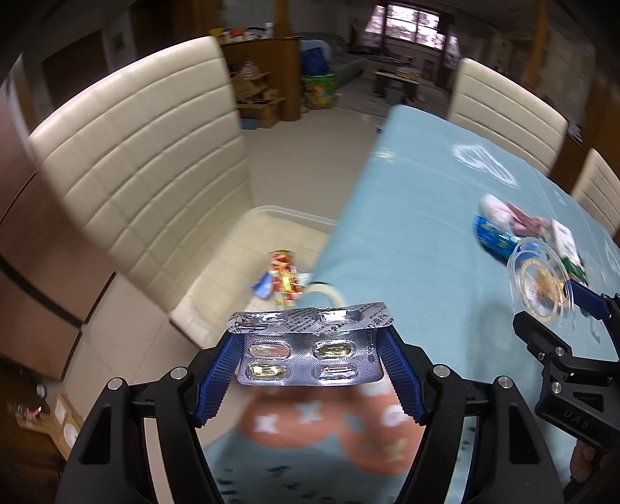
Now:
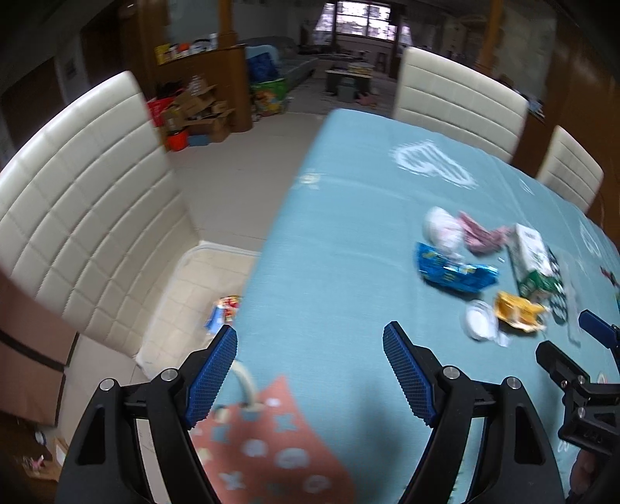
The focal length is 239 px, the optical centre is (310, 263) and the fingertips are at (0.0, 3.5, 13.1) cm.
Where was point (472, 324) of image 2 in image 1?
[519, 290]
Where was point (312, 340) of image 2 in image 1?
[395, 275]
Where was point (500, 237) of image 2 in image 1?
[539, 225]
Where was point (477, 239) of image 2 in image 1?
[521, 223]
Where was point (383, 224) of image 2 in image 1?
[447, 198]
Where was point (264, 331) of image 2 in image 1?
[353, 261]
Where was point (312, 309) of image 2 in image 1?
[394, 250]
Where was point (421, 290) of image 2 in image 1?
[479, 253]
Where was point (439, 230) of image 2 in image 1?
[493, 209]
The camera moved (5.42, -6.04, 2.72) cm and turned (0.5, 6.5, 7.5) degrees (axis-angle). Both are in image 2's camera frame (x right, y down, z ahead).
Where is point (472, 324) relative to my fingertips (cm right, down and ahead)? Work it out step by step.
Same point in image 1: (519, 290)
Lens distortion: too large to triangulate
Estimated depth ≈ 19.5 cm
Right of the camera ≈ 16.4 cm
Down from the camera ≈ 6.2 cm
Offset = (right, down, depth) - fingertips = (16.4, 6.2, 19.5) - (0.0, 3.5, 13.1) = (16.4, 2.7, 6.4) cm
Between the fingers? no
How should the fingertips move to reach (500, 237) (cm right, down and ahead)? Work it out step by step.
Same point in image 1: (539, 225)
Lens distortion: too large to triangulate
Estimated depth ≈ 22.8 cm
Right of the camera ≈ 23.8 cm
Down from the camera ≈ -3.3 cm
Offset = (right, down, depth) - fingertips = (23.8, -3.3, 22.8) - (0.0, 3.5, 13.1) = (23.8, -6.8, 9.7) cm
Between the fingers? no
